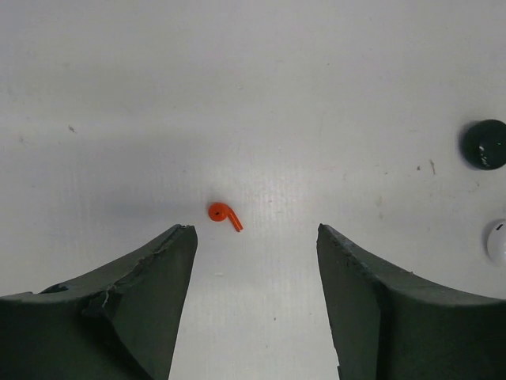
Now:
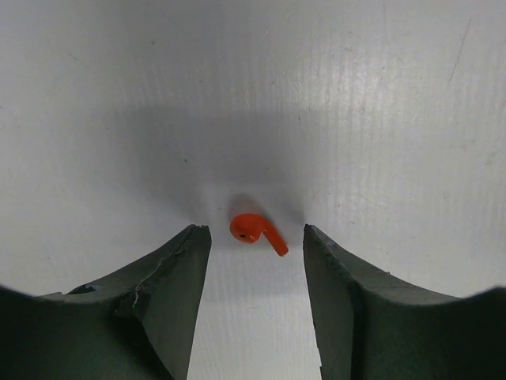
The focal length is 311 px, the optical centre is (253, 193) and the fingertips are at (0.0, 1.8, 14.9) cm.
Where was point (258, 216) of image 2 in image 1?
[225, 204]
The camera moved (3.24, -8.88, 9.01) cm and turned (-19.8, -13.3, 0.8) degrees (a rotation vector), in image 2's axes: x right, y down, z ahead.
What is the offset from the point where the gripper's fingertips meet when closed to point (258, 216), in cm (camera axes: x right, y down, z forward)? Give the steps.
Same point in image 1: (225, 204)
Lens distortion: small
With the camera's turn undone = (225, 204) rotated by (19.8, 13.3, -0.8) degrees = (298, 92)
Parallax in y = 92 − 216 = -124 px
Pixels from centre = 92 − 193 = -101 px
Depth = (focal length × move down − pixels from centre × move ahead) ÷ parallax = (311 × (-8.88) − (-101) × 9.01) ÷ (-124) = (-2761.68 − (-910.01)) ÷ (-124) = -1851.67 ÷ (-124) = 14.9 cm
Right of the camera = (x − centre x) × depth ÷ focal length = (258 − 253) × 14.9 ÷ 311 = 0.2 cm
Down from the camera = (y − centre y) × depth ÷ focal length = (216 − 193) × 14.9 ÷ 311 = 1.1 cm
Offset = (right, down, depth) − fingertips = (0.2, 1.1, 14.9) − (0.0, 1.8, 14.9) = (0.2, -0.7, 0.0) cm
Between the fingers? maybe
